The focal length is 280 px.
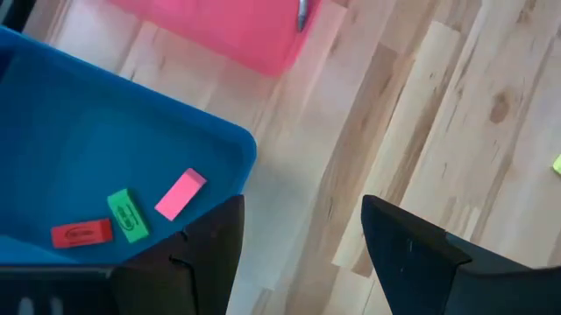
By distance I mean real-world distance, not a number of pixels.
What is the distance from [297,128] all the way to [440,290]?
0.23 m

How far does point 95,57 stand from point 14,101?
8.4 centimetres

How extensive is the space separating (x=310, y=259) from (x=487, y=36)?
0.31m

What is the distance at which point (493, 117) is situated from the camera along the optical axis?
12.09 inches

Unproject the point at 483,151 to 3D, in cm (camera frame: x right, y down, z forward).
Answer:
(21.9, -0.9, 30.6)

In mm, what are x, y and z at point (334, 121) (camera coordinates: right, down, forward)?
(53, -40, 293)

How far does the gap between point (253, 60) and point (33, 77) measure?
0.21 meters

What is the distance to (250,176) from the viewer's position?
285mm

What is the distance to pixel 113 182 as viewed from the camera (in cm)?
27.2

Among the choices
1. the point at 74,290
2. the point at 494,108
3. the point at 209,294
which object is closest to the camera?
the point at 74,290

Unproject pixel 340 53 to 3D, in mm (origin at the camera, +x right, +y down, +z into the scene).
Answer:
(60, -110, 293)

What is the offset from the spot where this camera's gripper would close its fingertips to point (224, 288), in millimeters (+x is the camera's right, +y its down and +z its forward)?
(-27, 18, -28)

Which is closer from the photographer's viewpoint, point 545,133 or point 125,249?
point 125,249

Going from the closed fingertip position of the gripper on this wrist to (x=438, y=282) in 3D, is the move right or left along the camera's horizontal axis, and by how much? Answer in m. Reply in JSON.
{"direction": "right", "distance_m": 0.025}

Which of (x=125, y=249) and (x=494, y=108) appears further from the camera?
(x=494, y=108)

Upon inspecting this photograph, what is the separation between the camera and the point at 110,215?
0.27 m

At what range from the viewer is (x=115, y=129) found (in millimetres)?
273

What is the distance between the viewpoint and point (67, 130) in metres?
0.27

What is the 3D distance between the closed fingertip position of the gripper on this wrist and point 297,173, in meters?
0.18

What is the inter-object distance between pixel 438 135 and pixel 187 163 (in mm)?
264

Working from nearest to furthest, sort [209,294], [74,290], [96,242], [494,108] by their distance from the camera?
[74,290]
[209,294]
[96,242]
[494,108]

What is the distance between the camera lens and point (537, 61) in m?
0.31

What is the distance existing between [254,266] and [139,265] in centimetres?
24.6

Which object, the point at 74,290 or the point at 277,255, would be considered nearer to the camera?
the point at 74,290

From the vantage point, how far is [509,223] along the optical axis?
308 mm

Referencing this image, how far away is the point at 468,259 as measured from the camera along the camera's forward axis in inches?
2.40

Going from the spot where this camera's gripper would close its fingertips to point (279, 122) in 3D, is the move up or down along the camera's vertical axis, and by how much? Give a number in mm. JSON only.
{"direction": "up", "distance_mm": 58}
